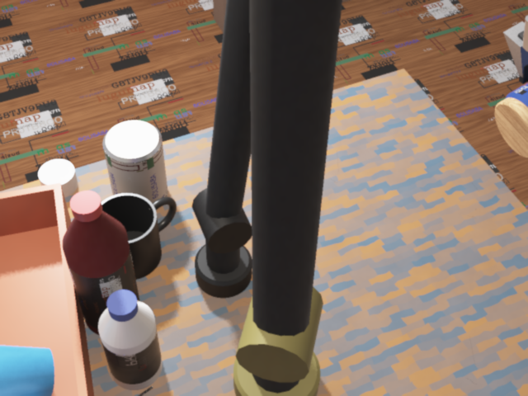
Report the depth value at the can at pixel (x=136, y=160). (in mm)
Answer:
914
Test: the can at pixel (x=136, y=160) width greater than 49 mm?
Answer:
Yes.
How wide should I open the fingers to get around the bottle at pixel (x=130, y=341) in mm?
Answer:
57
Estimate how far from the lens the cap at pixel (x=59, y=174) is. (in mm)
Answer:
1002
